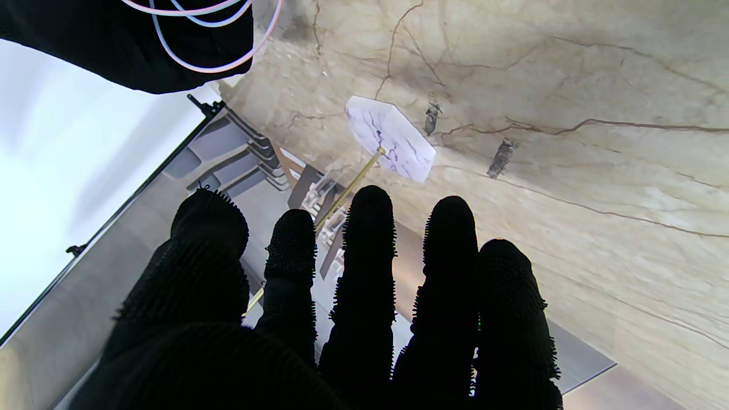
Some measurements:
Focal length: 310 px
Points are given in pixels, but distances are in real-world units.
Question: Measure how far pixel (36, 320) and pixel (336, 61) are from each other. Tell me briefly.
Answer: roughly 1.194 metres

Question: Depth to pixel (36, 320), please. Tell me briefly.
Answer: Looks like 0.887 metres.

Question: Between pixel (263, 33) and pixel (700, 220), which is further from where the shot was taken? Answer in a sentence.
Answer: Pixel (263, 33) is the more distant one.

